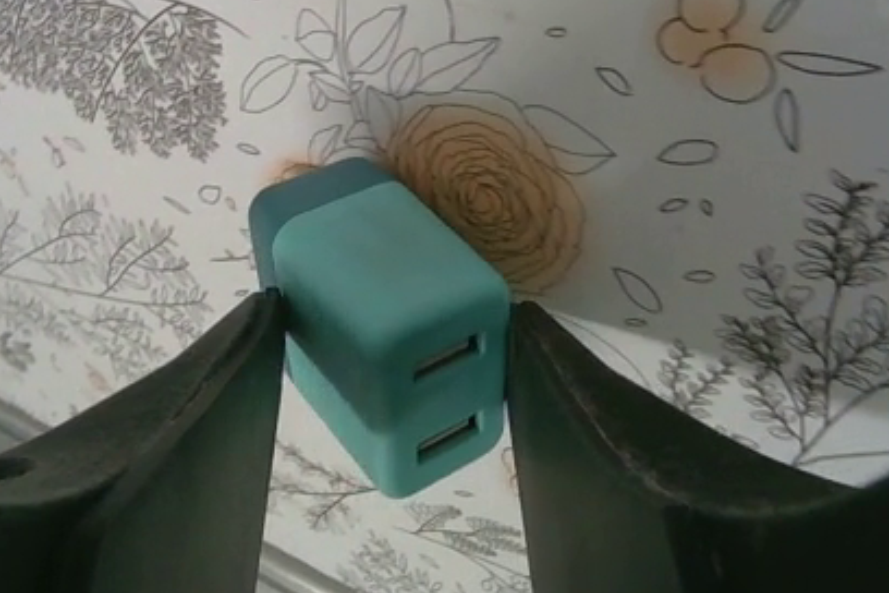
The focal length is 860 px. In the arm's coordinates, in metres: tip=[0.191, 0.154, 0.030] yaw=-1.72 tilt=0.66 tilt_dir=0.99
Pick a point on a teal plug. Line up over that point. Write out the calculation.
Teal plug: pixel (395, 312)
Where the gripper would land: (393, 315)
Error right in the picture: about 0.010 m
Error up in the picture: about 0.016 m
Picture right, in the arm's axes = (cos(yaw), sin(yaw)) = (cos(-1.72), sin(-1.72)) = (-0.149, -0.989)
Picture up, in the arm's axes = (-sin(yaw), cos(yaw)) = (0.989, -0.149)
Move = error right * picture right + error up * picture up = 0.010 * (-0.149, -0.989) + 0.016 * (0.989, -0.149) = (0.014, -0.012) m
Target = tip + move = (0.191, 0.154) + (0.014, -0.012) = (0.205, 0.142) m
Distance to move = sqrt(0.014^2 + (-0.012)^2) = 0.018 m
Lined up to begin with (within 0.02 m)? 0.018 < 0.02, so yes
